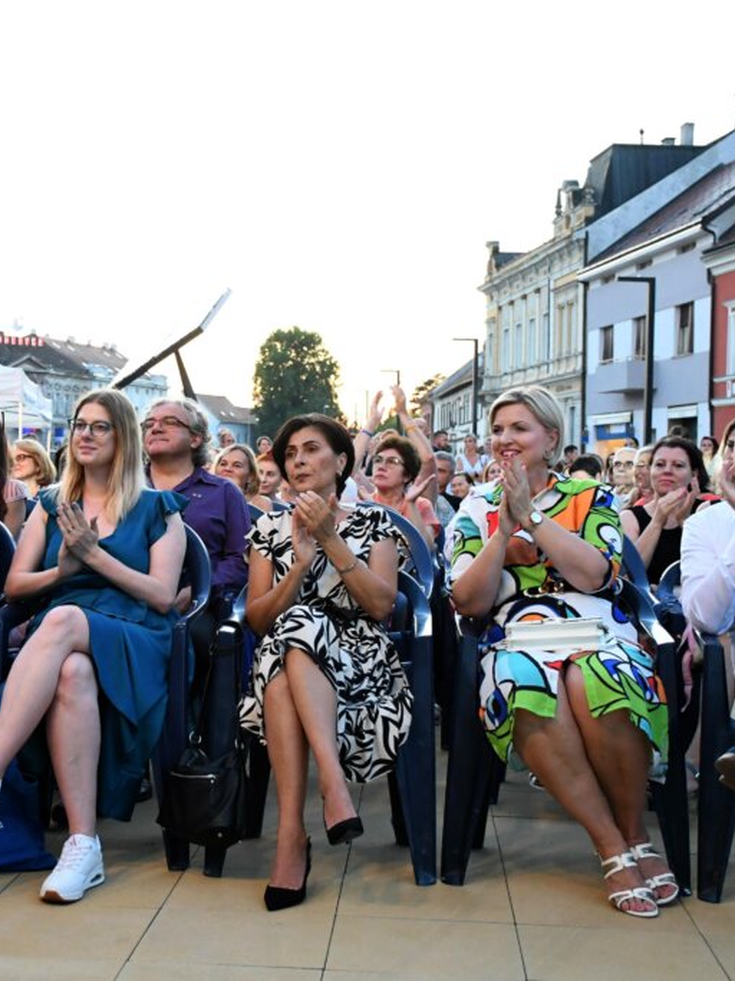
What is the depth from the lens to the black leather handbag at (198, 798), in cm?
394.7
